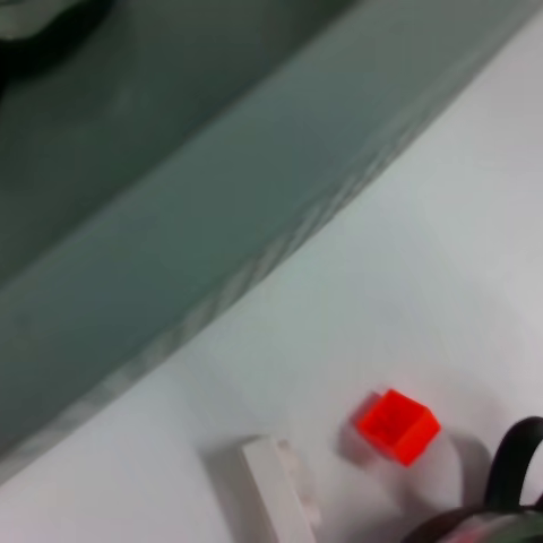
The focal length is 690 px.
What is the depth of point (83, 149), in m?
0.219
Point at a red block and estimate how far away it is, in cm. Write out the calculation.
Position in the image: (401, 427)
Edge pixels: (380, 449), (417, 402)
Size in pixels = √((417 - 380)² + (449 - 402)²) = 60 px
True size ≈ 1.7 cm
Depth = focal length × true size / size in pixels = 690 × 1.7 / 60 = 19.6 cm
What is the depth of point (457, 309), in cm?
21.4
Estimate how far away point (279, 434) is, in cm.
20.5
